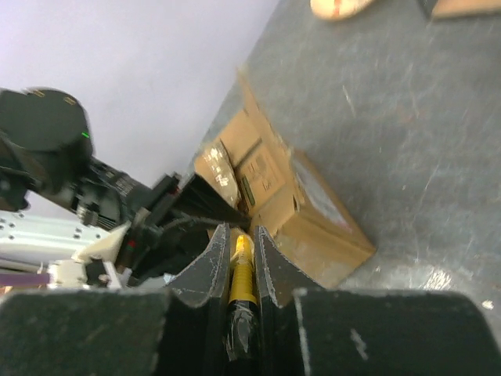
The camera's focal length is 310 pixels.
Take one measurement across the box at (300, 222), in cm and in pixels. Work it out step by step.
Real size ~ 24.6 cm
Opposite edges: (227, 124), (342, 278)
Size in the image = sqrt((342 - 227)**2 + (278 - 124)**2) = 192 px
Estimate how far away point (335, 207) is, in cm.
35.1
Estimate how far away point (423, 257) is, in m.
0.306
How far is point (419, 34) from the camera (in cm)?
40.9
